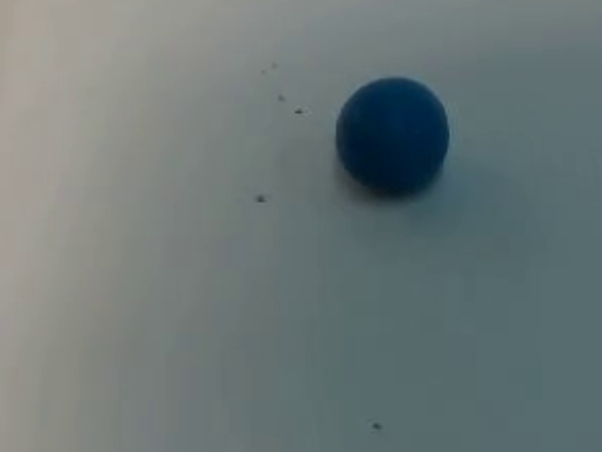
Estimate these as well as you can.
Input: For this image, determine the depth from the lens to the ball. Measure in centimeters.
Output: 46.1 cm.
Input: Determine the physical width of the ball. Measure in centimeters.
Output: Looks like 4.3 cm.
